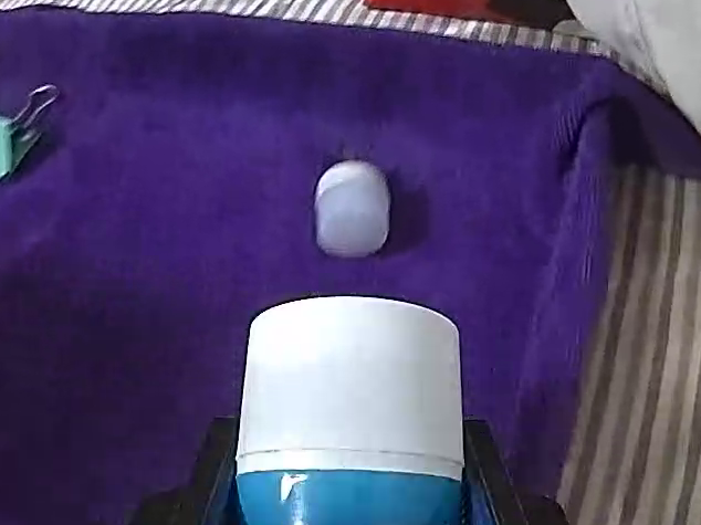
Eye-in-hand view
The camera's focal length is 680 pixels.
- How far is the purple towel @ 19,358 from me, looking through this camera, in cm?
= 21.7
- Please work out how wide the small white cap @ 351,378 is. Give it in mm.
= 33
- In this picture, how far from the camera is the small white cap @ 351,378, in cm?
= 9.6
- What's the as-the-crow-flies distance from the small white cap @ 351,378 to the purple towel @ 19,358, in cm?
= 16.8
